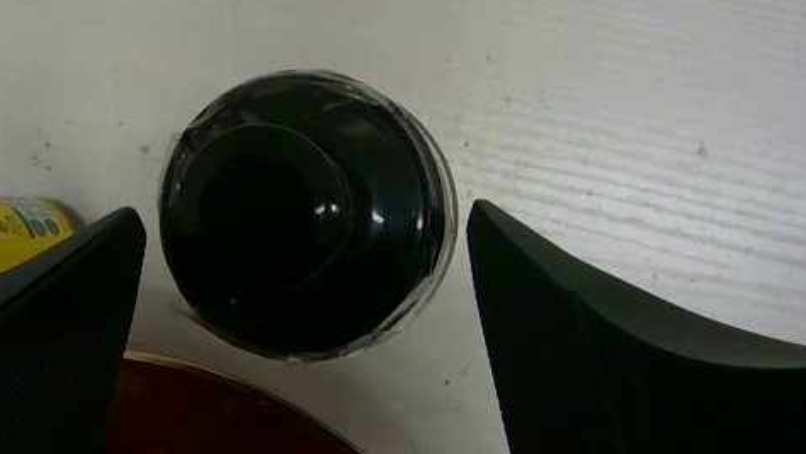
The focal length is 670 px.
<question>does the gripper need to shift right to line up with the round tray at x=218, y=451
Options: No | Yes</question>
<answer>No</answer>
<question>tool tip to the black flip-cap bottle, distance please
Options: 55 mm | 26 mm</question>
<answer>55 mm</answer>
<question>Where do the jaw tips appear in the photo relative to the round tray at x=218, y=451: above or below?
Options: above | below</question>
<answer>above</answer>
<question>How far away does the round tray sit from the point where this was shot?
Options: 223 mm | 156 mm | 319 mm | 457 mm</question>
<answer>223 mm</answer>
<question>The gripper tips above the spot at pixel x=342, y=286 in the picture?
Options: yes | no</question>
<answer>yes</answer>
